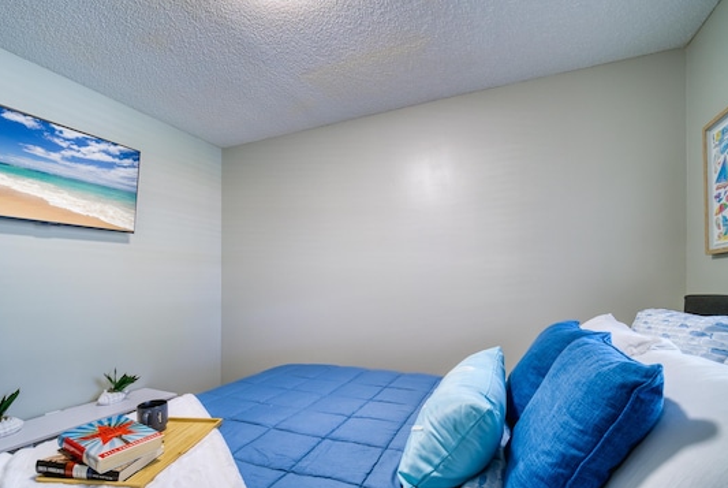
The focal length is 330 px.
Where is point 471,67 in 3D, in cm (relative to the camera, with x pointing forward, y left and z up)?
(228, -70, 115)

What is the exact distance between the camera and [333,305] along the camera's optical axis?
9.59 feet

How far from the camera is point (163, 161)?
290 cm

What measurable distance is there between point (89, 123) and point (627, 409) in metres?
3.25

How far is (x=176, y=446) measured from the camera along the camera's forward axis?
3.53 ft

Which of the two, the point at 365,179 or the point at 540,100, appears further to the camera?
the point at 365,179

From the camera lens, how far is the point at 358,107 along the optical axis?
2766 mm

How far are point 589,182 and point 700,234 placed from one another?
24.4 inches

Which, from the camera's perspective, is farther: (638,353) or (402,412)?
(402,412)

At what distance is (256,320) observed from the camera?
10.6ft

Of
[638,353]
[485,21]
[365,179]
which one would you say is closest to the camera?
[638,353]

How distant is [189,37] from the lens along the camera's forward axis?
6.30 feet

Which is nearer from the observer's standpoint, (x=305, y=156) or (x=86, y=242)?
(x=86, y=242)

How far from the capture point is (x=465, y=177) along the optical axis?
8.42 ft

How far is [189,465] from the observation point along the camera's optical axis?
94cm

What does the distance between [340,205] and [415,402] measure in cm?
181

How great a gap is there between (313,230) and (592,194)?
2.11m

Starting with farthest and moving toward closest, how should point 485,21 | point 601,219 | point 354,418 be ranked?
point 601,219
point 485,21
point 354,418

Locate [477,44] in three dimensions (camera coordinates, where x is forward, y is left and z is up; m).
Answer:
(2.06, -0.66, 1.17)

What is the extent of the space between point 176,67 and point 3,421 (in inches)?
89.4

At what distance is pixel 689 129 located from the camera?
205cm

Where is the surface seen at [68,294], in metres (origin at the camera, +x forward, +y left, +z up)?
(2.14, 1.97, -0.34)

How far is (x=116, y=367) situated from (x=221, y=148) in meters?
2.26
